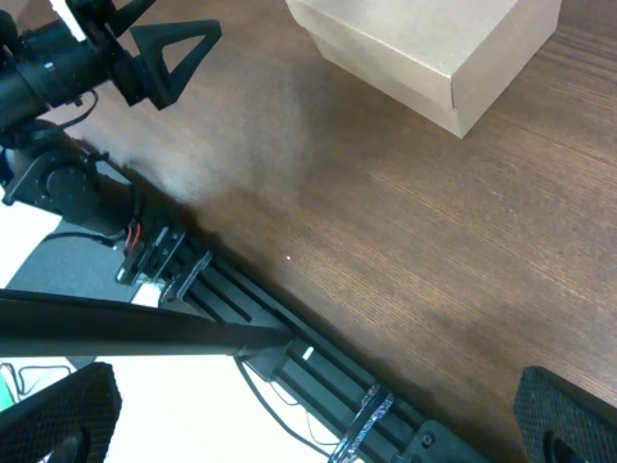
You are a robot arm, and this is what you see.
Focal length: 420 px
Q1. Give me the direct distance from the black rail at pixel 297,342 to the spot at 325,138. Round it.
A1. ~0.22 metres

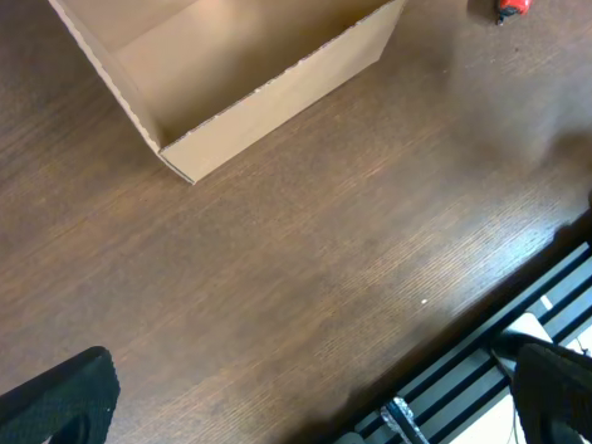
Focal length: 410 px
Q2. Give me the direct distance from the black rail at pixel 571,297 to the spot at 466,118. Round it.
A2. ~0.18 metres

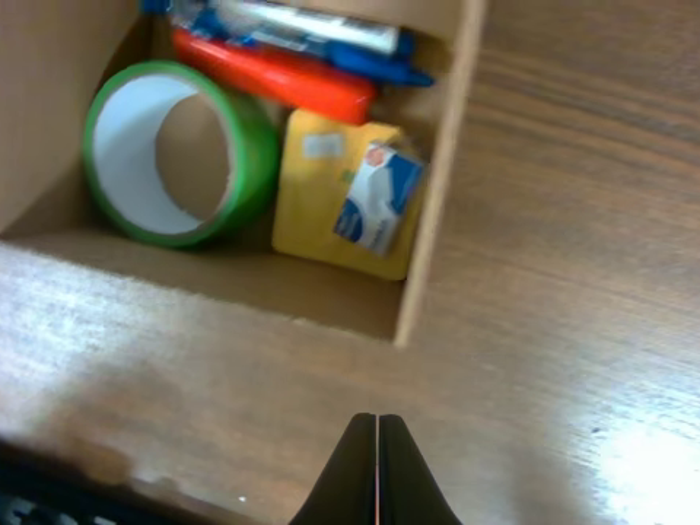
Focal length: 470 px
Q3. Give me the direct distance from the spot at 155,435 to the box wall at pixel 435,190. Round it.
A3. ~0.29 metres

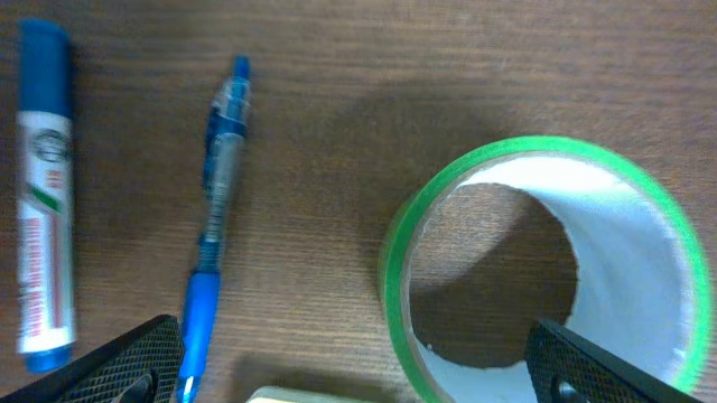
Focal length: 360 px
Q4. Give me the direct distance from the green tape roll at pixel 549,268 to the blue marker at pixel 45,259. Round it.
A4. ~0.20 metres

